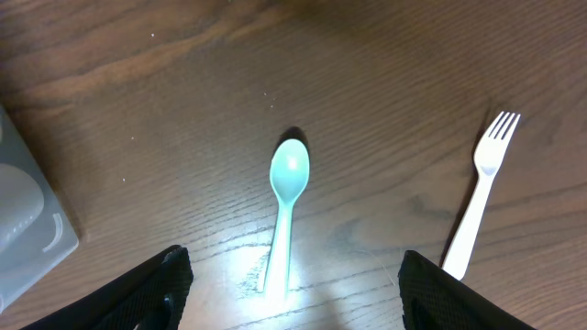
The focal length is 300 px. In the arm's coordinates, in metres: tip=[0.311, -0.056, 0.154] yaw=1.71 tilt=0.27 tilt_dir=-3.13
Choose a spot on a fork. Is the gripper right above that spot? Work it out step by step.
Fork: at (490, 151)
Going straight down, the gripper lands at: (285, 175)
Gap right in the image ≈ 0.175 m
Gap up in the image ≈ 0.021 m
Image right, in the arm's axes = (cos(yaw), sin(yaw)) = (cos(1.71), sin(1.71)) = (-0.139, 0.990)
Image up, in the arm's axes = (-sin(yaw), cos(yaw)) = (-0.990, -0.139)
Move = gap right × image right + gap up × image up = 0.175 × (-0.139, 0.990) + 0.021 × (-0.990, -0.139) = (-0.045, 0.170) m
Target = tip + move = (0.311, -0.056) + (-0.045, 0.170) = (0.266, 0.114) m
Distance to move = √((-0.045)² + 0.170²) = 0.176 m
Lined up (within 0.02 m)? 0.176 ≥ 0.02, so no
